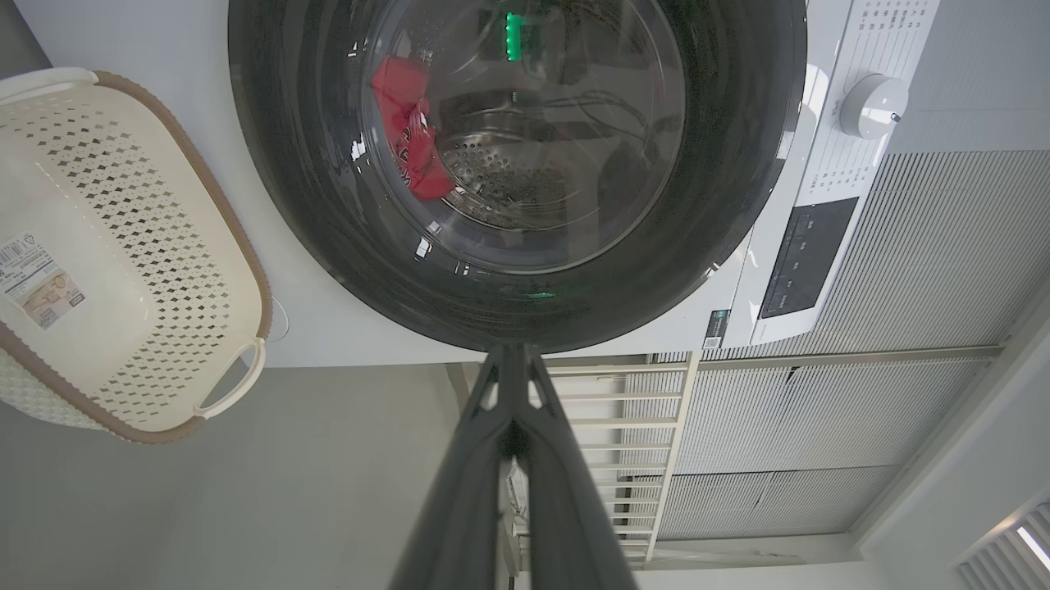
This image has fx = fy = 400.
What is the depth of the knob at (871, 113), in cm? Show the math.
True span ≈ 5.5 cm
Endpoints: (865, 138), (881, 75)
Apparent span = √((881 - 865)² + (138 - 75)²) = 65 px
Depth = focal length · true span / apparent span = 400 · 5.5 / 65 = 33.8 cm
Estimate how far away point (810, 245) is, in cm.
46.3
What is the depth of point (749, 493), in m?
2.69
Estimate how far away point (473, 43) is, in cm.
40.1
